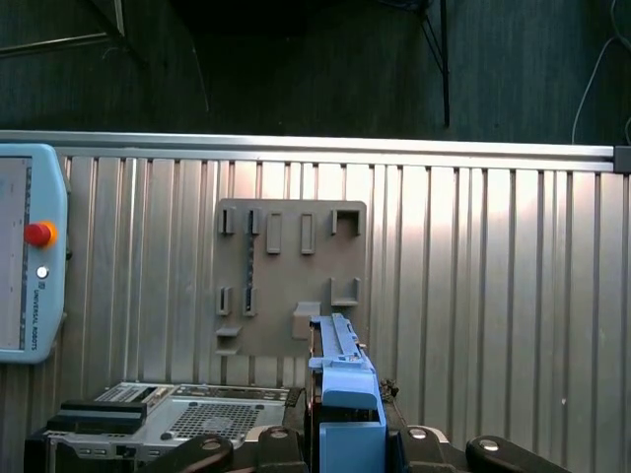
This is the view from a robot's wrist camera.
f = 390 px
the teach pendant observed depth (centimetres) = 51.2
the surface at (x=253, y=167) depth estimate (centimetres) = 55.3
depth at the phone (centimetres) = not found
